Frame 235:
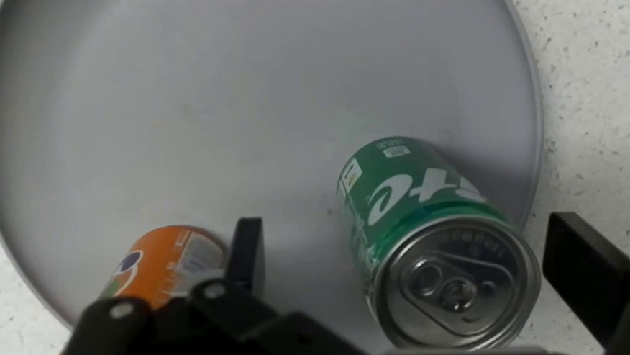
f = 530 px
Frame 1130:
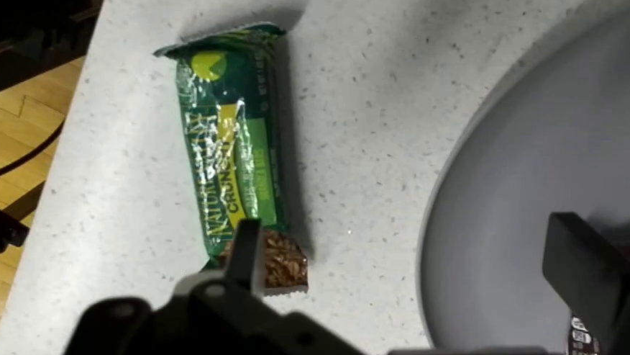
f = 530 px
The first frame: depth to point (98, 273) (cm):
27.0
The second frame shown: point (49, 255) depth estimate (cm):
28.0
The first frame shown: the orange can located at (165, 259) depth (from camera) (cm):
22.9
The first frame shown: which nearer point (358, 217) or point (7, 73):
point (358, 217)
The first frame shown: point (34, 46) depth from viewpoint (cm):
23.8
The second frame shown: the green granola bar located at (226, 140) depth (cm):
23.3
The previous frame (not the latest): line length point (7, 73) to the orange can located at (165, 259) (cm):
11.3
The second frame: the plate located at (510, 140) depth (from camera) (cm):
24.2
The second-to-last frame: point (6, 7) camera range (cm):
22.5
